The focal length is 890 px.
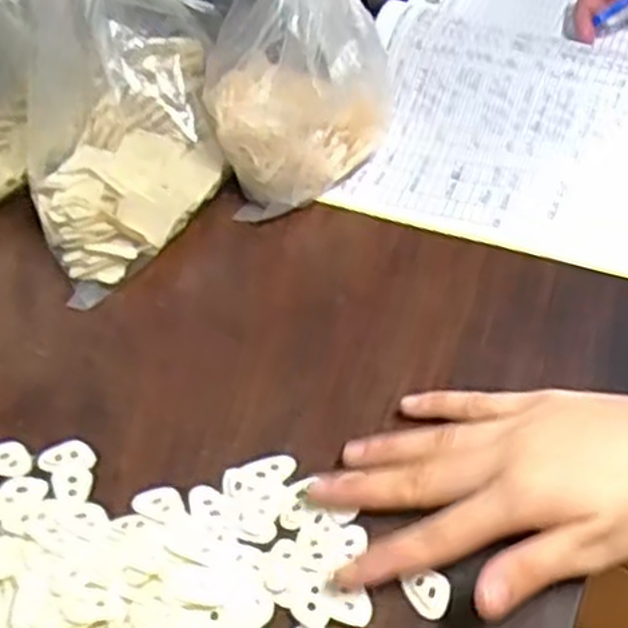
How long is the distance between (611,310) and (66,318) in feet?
0.951

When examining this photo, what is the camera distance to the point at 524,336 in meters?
0.454

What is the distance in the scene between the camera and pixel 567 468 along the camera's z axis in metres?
0.350

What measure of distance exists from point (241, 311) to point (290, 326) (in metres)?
0.030

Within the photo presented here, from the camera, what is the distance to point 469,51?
0.563 m

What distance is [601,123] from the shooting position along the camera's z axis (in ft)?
1.683

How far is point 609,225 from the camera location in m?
0.477

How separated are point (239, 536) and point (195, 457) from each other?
0.051 metres

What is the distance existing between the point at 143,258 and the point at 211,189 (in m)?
0.058

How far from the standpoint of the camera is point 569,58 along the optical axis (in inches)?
21.46

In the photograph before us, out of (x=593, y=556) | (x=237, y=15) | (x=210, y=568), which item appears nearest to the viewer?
(x=593, y=556)

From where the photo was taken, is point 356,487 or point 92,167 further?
point 92,167

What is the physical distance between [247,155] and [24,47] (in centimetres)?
13.6

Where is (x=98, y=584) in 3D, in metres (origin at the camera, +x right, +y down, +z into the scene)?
(-0.087, 0.112, 0.383)

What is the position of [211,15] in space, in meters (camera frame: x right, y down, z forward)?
(-0.056, -0.170, 0.535)

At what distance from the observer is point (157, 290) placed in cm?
51.2

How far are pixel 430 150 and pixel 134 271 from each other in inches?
7.42

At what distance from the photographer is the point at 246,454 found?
42.6 cm

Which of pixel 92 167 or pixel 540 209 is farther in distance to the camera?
pixel 92 167

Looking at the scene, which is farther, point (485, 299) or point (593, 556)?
point (485, 299)

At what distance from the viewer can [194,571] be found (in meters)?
0.381

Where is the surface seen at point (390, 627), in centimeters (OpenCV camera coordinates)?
(3.2, 12.8, 35.8)

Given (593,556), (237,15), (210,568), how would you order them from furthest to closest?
(237,15)
(210,568)
(593,556)
